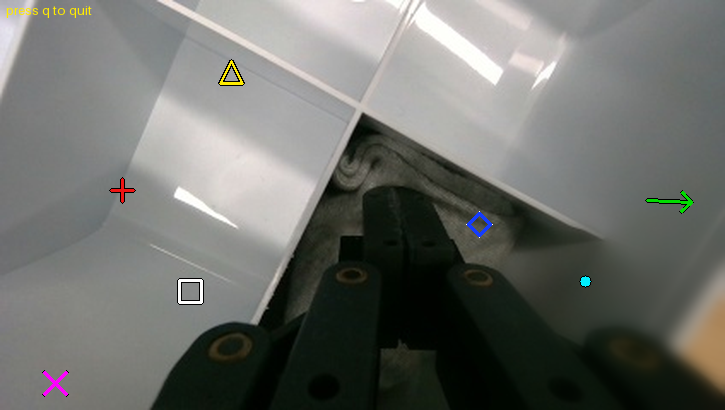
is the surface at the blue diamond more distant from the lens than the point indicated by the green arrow Yes.
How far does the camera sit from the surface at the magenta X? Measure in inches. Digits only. 2.9
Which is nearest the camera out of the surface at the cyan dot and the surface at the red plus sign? surface at the cyan dot
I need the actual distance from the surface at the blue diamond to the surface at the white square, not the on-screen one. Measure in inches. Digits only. 3.6
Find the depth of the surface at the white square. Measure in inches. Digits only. 4.7
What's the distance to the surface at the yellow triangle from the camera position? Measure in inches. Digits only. 4.7
